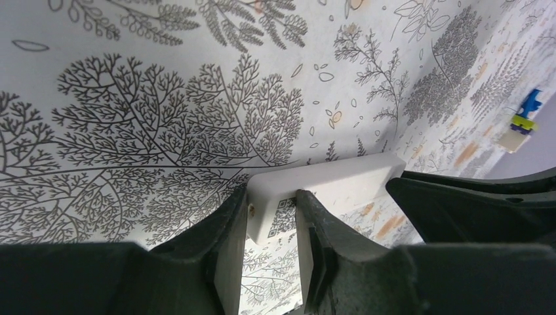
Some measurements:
What is the depth value of point (x=486, y=117) (inches)? Digits only.

15.1

How far back from the lens is point (x=346, y=122) (inches)? Digits only.

7.0

Depth to point (x=219, y=209), please. I need it in inches. Digits only.

4.4

Okay, point (x=144, y=17) versus point (x=471, y=229): which one's closer to the camera?

point (x=144, y=17)

Depth ordering question: point (x=463, y=167) in front of point (x=320, y=88) relative to the camera?

Nope.

Length of the straight line joining point (x=486, y=117) and point (x=463, y=167) (inches)? Digits only.

4.9

